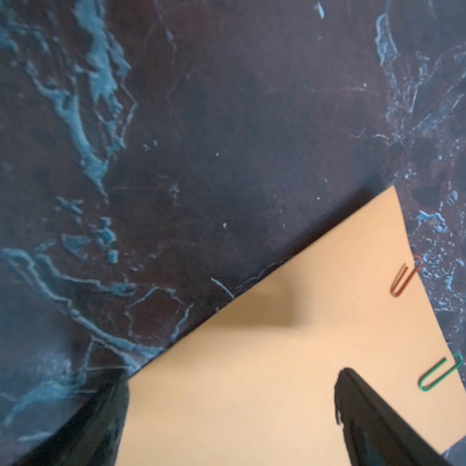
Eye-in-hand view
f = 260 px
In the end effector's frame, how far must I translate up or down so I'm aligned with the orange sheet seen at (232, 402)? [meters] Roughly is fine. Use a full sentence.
The gripper's vertical error to the orange sheet seen at (232, 402), expressed in its own frame, is 0.02 m down.
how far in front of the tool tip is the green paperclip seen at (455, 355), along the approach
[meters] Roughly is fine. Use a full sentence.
Only counting the approach direction, the green paperclip seen at (455, 355) is forward of the fingertip plane by 0.04 m.
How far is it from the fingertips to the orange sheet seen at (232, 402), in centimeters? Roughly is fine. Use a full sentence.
The distance separating the orange sheet seen at (232, 402) from the fingertips is 2 cm.
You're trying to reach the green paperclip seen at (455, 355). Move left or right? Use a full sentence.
Measured against the claw, the green paperclip seen at (455, 355) lies right.
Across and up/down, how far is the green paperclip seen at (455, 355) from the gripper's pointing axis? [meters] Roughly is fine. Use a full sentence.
In gripper coordinates, pointing the fingers straight at the green paperclip seen at (455, 355) calls for a shift of 0.13 m to the right and 0.04 m down.
